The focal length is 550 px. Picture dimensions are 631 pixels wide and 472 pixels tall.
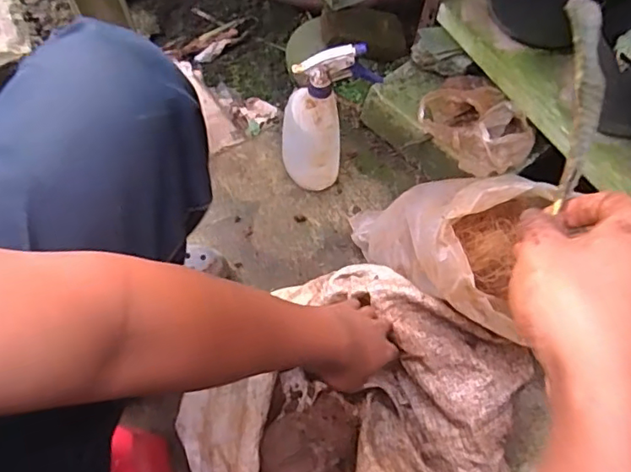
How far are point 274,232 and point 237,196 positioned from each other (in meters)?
0.088

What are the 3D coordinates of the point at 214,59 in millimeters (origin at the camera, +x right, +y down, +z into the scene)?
(-204, -355, 1112)

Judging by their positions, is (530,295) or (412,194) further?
(412,194)

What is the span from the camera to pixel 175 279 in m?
0.344

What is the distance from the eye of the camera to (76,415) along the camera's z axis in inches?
17.24

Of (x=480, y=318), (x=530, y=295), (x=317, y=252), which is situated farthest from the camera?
(x=317, y=252)

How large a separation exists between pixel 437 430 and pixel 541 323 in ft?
1.461

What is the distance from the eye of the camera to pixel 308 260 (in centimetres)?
82.6

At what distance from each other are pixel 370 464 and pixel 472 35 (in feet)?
2.097

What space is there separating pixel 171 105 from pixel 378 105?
56.8 centimetres

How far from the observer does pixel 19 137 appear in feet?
1.139

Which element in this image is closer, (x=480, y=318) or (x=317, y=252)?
(x=480, y=318)

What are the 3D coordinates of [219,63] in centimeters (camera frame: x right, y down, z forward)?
(-19.3, -34.6, 110.9)

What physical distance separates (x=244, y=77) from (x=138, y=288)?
860 mm

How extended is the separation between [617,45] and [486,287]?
1.095 feet

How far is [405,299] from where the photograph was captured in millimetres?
649

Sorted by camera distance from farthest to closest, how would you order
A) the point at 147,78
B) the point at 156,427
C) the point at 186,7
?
1. the point at 186,7
2. the point at 156,427
3. the point at 147,78

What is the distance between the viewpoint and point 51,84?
36.1cm

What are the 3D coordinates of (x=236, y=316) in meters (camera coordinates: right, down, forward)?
(-0.052, 0.053, 0.367)

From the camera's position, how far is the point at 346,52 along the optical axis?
2.231 feet

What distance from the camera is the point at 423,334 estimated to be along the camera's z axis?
647 millimetres

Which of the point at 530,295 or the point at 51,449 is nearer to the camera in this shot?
the point at 530,295

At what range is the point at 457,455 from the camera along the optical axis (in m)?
0.618
